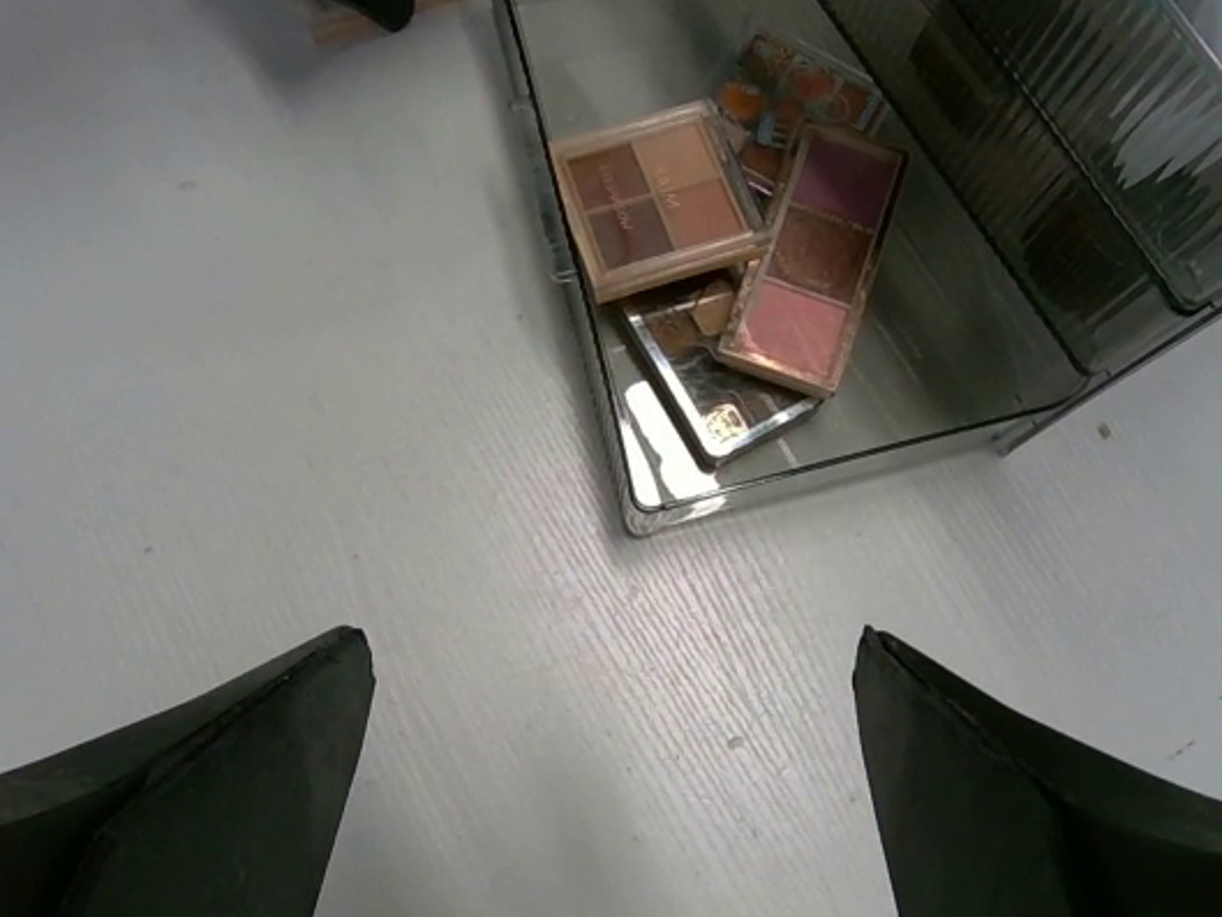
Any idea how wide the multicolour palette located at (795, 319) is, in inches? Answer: 1.5
